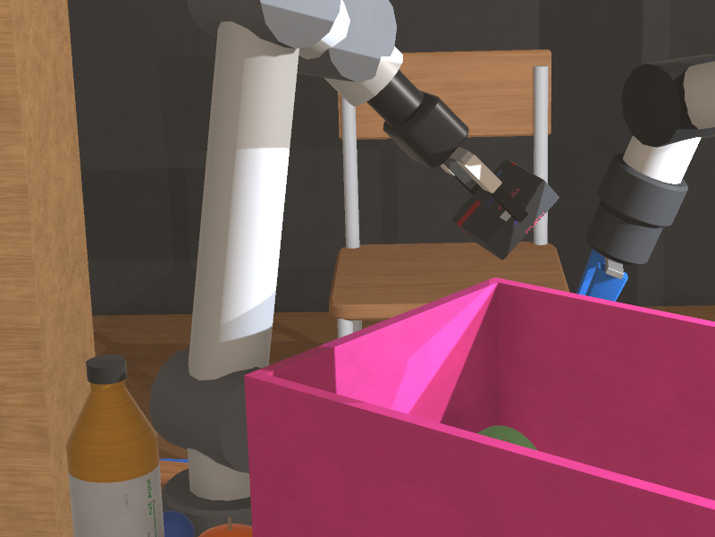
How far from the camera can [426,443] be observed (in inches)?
40.81

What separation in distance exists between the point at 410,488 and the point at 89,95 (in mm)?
3310

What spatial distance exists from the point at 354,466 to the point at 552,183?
10.571 ft

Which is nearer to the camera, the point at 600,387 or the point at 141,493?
the point at 141,493

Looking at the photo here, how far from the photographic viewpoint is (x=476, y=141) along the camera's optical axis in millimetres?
4222

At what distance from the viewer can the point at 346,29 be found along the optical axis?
4.792ft

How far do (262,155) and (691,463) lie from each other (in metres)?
0.426

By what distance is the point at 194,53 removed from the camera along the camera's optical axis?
13.727ft

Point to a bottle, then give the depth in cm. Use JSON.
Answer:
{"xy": [113, 460], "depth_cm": 119.7}

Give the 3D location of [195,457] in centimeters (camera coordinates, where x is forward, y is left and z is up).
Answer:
(138.1, 14.0, -16.3)

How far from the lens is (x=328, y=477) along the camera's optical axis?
3.626ft

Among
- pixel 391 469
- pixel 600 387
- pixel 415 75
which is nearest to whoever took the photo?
pixel 391 469

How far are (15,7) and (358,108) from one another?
0.862 meters

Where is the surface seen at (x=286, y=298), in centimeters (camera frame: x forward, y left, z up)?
(436.1, 19.3, -8.1)

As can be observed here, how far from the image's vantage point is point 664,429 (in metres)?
1.263

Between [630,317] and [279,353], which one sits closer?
[630,317]

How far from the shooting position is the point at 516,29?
13.570ft

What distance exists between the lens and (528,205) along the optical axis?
1.574 m
